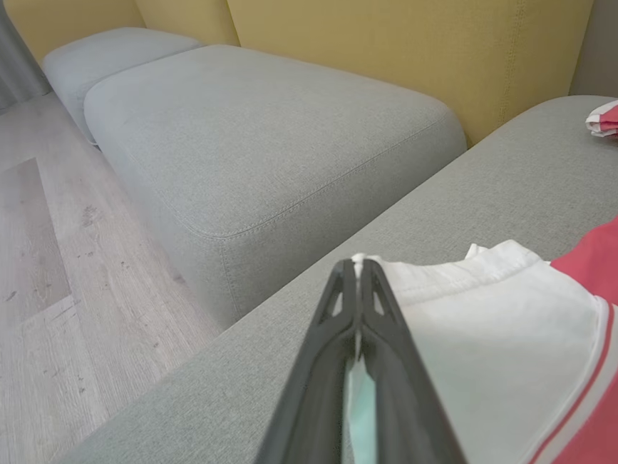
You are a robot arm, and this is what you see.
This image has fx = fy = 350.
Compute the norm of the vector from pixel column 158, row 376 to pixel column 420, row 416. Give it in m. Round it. Approx. 0.78 metres.
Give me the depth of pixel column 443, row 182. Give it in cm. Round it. Approx. 43 centimetres.
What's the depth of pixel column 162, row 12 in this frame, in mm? Approx. 1845 millimetres.
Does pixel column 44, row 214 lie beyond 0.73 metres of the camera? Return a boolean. True
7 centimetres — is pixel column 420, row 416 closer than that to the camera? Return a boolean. True
